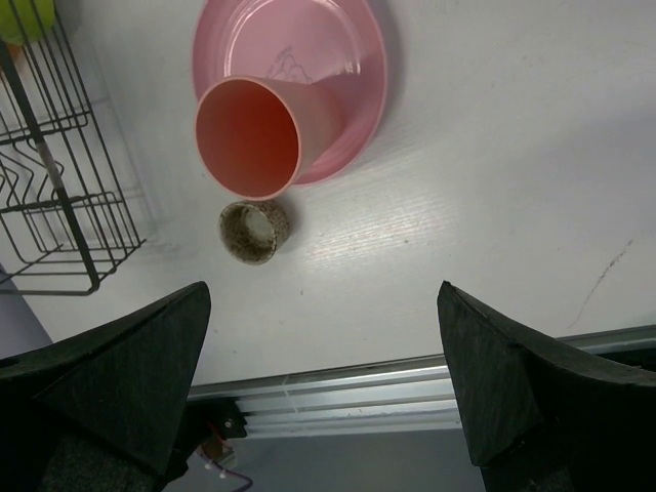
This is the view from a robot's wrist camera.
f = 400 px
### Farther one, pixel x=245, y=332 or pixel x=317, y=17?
pixel x=245, y=332

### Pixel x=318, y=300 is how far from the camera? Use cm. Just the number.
48.1

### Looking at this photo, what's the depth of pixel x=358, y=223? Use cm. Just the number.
42.4

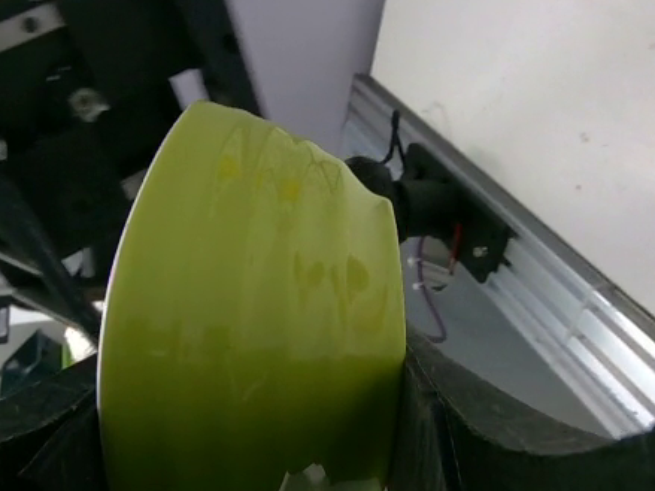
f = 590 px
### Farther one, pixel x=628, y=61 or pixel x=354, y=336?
pixel x=628, y=61

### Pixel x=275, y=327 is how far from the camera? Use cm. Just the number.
10.0

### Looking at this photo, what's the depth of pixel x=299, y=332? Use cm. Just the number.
10.2

